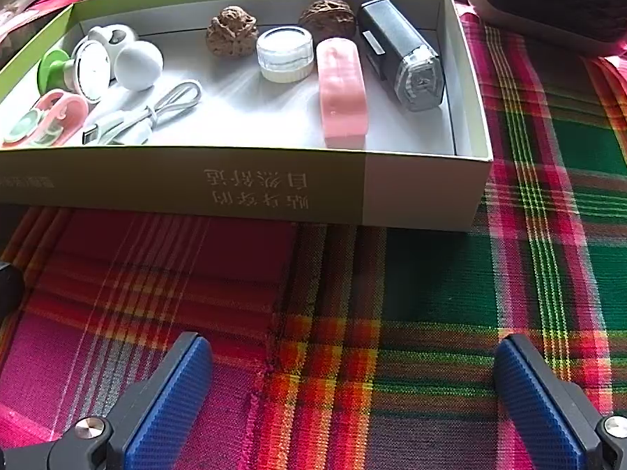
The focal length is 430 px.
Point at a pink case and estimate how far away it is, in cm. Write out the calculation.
Pixel: (343, 100)
Endpoints: (319, 94), (365, 89)
Apparent size = sqrt((365 - 319)^2 + (94 - 89)^2) = 46 px
Real size ≈ 1.7 cm
Depth = focal length * real size / apparent size = 430 * 1.7 / 46 = 15.9 cm
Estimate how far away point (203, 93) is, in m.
0.193
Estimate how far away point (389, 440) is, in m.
0.104
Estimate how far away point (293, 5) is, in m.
0.219
